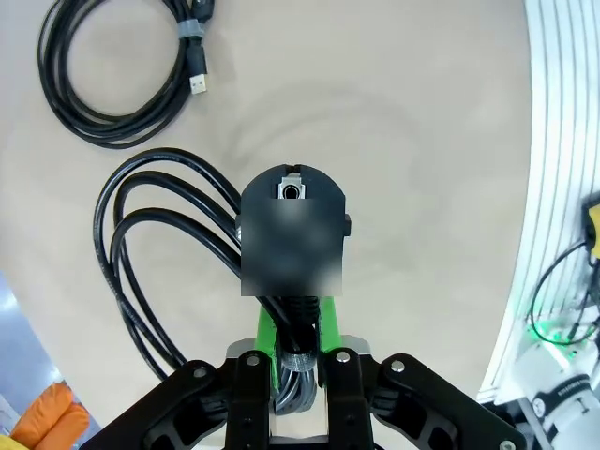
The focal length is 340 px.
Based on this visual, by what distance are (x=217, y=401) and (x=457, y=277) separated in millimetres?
269

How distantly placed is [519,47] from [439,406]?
0.27 m

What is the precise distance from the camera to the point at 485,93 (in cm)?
22.6

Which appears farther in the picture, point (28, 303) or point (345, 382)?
point (28, 303)

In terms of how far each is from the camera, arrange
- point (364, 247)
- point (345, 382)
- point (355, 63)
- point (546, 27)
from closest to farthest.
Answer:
point (345, 382) < point (355, 63) < point (364, 247) < point (546, 27)

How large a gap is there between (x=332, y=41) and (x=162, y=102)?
130mm

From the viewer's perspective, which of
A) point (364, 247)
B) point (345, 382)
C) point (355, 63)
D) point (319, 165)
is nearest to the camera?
point (345, 382)

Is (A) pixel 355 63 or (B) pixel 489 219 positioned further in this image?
(B) pixel 489 219

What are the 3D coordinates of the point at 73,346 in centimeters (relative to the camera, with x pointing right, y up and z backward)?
(-29.3, -14.9, -35.9)

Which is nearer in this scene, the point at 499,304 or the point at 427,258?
the point at 427,258

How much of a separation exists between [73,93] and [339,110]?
224mm

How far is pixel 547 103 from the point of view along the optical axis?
35.3cm

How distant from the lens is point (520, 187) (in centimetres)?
25.8

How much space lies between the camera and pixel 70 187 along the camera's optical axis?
26.7 centimetres

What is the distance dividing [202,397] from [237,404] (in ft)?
0.05

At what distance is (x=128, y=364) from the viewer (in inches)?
14.32

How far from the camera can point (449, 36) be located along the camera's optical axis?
0.686 ft

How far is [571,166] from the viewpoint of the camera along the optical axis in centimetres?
38.7

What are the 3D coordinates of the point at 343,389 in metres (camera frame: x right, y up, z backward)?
(0.013, -0.045, -0.090)

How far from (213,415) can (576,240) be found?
60.5 centimetres

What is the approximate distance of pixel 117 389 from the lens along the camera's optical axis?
0.39 meters

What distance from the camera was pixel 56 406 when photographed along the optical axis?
4.026 ft

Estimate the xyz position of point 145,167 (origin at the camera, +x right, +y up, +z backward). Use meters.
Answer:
(-0.125, 0.053, -0.256)
